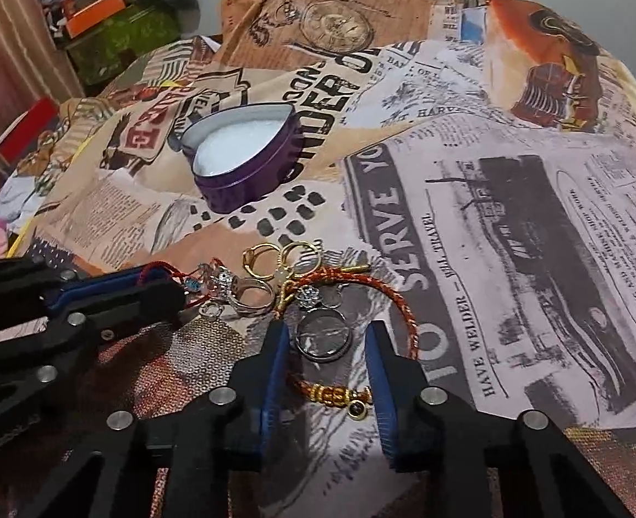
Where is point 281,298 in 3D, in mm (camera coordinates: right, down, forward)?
(-15, 16, 141)

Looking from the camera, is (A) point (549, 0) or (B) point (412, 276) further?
(A) point (549, 0)

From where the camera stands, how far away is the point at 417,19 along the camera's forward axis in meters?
0.516

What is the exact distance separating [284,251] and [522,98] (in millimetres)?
329

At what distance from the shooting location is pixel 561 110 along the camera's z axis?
0.288m

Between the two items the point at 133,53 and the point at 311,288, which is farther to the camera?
the point at 133,53

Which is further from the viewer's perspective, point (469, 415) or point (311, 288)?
point (311, 288)

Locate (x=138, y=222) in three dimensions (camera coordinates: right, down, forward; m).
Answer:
(-0.139, -0.027, 0.237)

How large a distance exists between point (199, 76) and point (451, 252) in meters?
0.523

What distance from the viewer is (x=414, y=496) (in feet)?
0.257

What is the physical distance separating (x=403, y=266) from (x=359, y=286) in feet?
0.078

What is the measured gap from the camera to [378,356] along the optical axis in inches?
3.87

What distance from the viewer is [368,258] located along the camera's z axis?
0.155 meters

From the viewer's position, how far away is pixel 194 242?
17.6 cm

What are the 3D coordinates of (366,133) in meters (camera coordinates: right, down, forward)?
(0.038, -0.100, 0.257)

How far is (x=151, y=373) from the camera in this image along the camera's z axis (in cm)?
12.0

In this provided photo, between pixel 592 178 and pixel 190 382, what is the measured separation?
0.920ft

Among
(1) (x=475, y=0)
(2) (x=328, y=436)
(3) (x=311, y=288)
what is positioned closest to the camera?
(2) (x=328, y=436)

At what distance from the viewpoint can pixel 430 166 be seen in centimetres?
18.5

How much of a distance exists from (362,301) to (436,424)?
0.072 metres

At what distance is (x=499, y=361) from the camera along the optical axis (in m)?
0.115

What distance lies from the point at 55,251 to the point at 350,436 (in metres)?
0.279

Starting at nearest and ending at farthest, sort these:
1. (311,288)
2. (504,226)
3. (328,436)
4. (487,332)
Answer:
(328,436)
(487,332)
(311,288)
(504,226)
